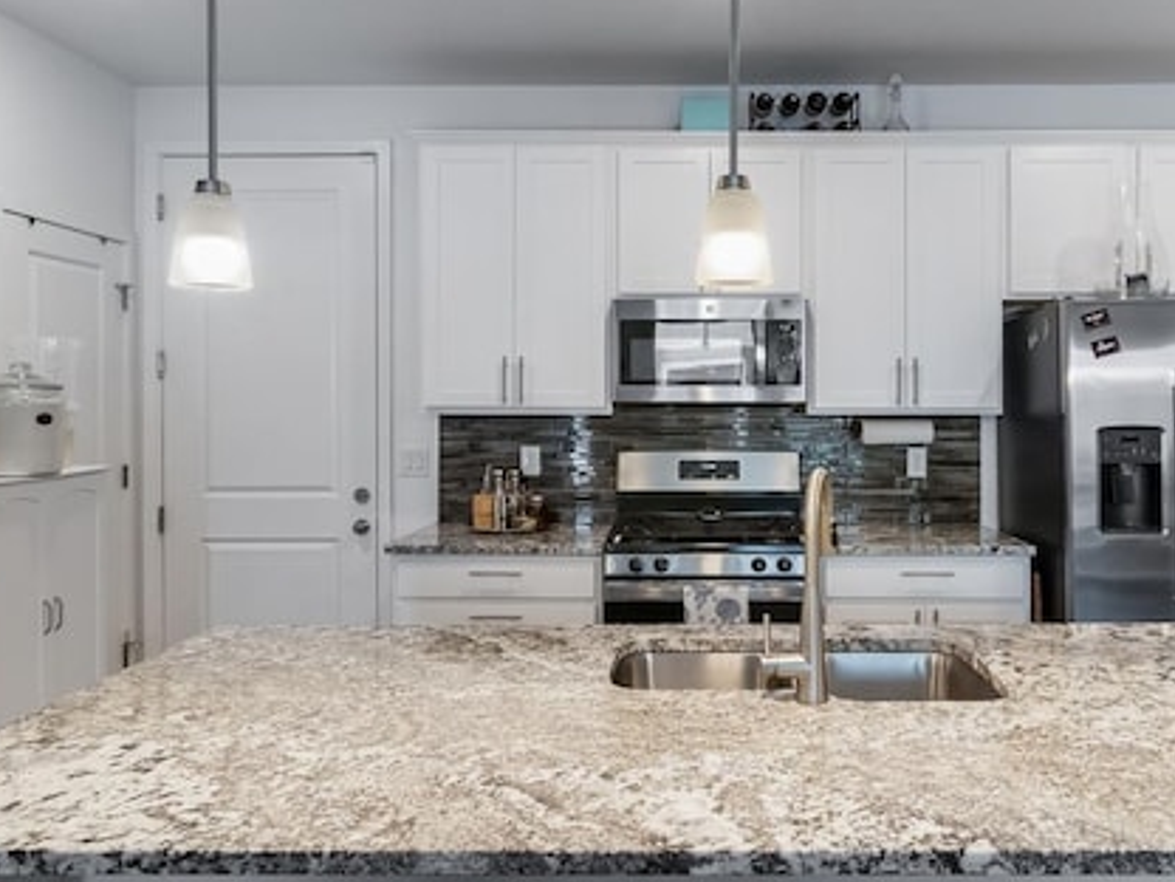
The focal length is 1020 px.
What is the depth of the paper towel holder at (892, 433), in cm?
390.1
